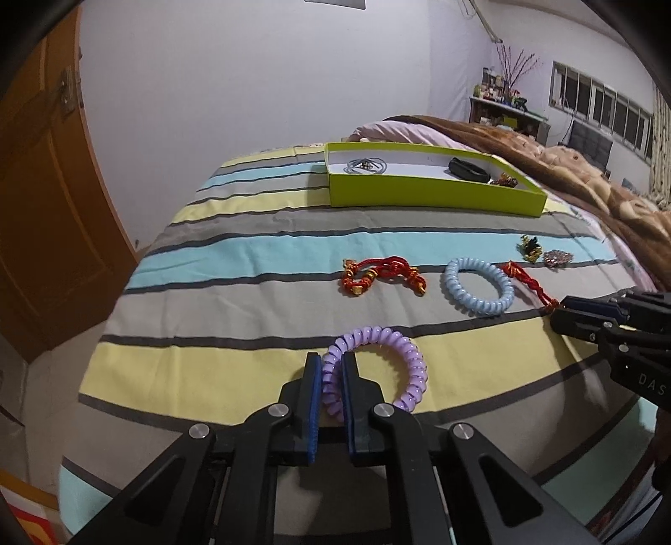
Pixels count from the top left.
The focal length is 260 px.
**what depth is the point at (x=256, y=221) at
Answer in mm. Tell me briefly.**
The range from the camera to the point at (x=256, y=221) is 231 millimetres.

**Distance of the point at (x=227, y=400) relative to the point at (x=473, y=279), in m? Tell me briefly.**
The distance from the point at (x=473, y=279) to the point at (x=227, y=400) is 0.178 metres.

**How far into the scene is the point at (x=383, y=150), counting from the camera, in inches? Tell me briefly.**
The point at (x=383, y=150) has a depth from the camera of 13.2 inches.

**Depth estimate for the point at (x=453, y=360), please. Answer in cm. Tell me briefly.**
The z-distance from the camera to the point at (x=453, y=360) is 12.7 centimetres.

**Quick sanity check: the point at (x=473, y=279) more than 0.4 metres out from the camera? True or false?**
False.

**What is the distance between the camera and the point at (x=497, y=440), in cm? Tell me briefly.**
The point at (x=497, y=440) appears at a camera distance of 9.1 centimetres.

